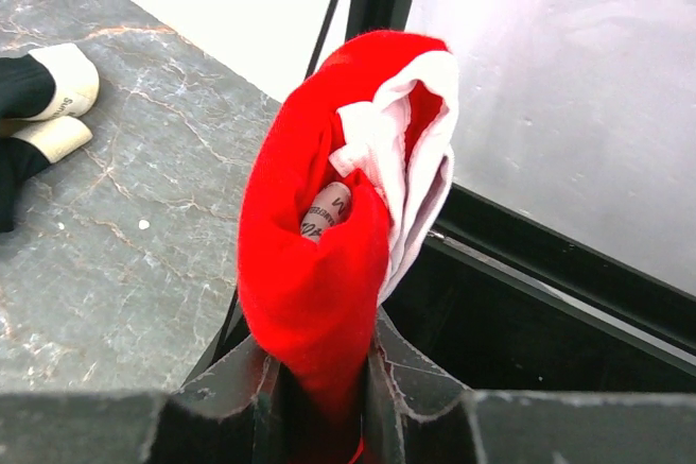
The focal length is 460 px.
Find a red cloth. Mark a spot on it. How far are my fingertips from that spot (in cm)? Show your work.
Where the fingertips would meet: at (329, 308), depth ≈ 15.0 cm
Red cloth: at (309, 284), depth ≈ 8.5 cm
Forward = object depth − fingertip depth = 8.5 − 15.0 = -6.5 cm
Right of the fingertips ≈ -0.3 cm
Down from the fingertips ≈ -1.2 cm
Straight-line distance = √(forward² + right² + down²) = √((-6.5)² + (-0.3)² + (-1.2)²) = 6.6 cm
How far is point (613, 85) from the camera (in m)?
0.24
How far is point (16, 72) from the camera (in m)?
0.32
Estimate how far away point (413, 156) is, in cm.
10.9
